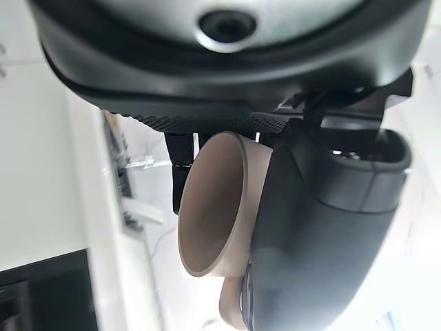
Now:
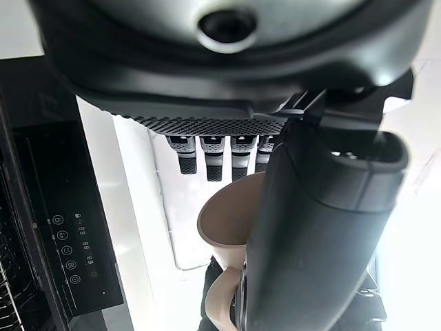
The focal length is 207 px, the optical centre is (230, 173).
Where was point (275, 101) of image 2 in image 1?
on the gripper
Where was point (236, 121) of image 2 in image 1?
on the gripper
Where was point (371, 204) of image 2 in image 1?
on the gripper
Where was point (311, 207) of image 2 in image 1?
on the gripper
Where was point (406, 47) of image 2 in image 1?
on the gripper
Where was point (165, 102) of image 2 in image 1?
on the gripper
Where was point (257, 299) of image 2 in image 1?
on the gripper
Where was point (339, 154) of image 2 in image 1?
on the gripper
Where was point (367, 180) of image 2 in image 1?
on the gripper
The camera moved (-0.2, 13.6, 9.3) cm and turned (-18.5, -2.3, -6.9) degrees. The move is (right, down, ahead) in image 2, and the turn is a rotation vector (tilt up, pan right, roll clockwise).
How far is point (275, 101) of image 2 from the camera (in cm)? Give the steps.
Match in image 1: it moves with the camera, so can't triangulate
Depth by eye ≈ 5.9 cm
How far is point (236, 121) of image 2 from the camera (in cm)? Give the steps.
Match in image 1: it moves with the camera, so can't triangulate
Depth by eye ≈ 8.6 cm
